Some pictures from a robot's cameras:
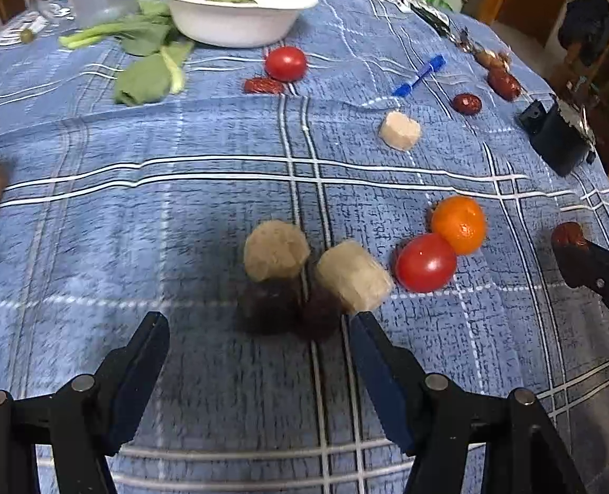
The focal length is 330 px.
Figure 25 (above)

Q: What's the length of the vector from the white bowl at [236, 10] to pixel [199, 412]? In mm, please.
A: 262 mm
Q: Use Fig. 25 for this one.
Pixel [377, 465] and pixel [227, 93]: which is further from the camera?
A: pixel [227, 93]
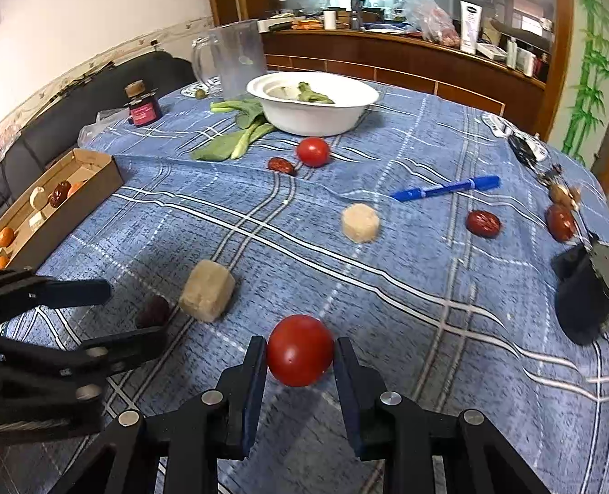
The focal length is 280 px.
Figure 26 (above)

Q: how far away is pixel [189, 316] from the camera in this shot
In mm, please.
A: 163 mm
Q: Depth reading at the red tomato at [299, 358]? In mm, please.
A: 105 mm
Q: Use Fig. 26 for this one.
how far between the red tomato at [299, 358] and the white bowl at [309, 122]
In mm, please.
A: 245 mm
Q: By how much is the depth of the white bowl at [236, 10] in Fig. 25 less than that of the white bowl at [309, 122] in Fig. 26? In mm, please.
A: 79 mm
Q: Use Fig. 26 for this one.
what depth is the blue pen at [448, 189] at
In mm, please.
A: 227 mm
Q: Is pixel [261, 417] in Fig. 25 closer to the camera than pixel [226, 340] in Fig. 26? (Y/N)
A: Y
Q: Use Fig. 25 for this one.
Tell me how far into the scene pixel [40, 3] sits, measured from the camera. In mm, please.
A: 188 mm
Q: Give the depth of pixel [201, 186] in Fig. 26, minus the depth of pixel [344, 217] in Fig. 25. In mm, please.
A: 77 mm
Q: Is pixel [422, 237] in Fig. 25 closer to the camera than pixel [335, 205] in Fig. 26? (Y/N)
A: Y
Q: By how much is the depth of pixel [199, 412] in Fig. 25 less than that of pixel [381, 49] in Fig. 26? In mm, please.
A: 550 mm
